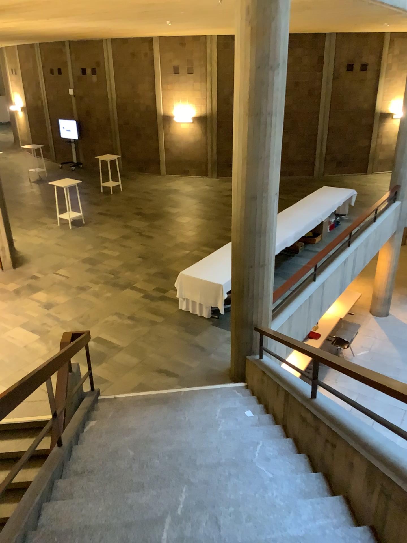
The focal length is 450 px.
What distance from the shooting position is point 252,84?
4516 millimetres

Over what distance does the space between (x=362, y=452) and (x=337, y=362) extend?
54 cm

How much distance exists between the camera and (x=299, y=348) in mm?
3416

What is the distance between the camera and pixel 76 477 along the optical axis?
3.32m

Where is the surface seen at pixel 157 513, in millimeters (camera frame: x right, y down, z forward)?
(-279, 1511, 2758)

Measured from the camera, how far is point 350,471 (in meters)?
2.72

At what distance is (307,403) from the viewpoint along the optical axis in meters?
3.51

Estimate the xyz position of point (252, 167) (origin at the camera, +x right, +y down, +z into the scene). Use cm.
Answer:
(53, -104, 479)

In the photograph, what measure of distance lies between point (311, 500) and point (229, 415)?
5.89ft

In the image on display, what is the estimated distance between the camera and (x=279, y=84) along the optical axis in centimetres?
461

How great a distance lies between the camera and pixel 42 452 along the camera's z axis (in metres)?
3.47

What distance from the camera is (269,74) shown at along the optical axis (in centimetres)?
450

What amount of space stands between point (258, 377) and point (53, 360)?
232 cm

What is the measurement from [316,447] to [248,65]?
3532mm

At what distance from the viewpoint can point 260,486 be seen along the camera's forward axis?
309 cm

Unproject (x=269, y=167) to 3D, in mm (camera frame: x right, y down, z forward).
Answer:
(699, -1029, 4746)

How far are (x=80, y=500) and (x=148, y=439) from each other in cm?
115
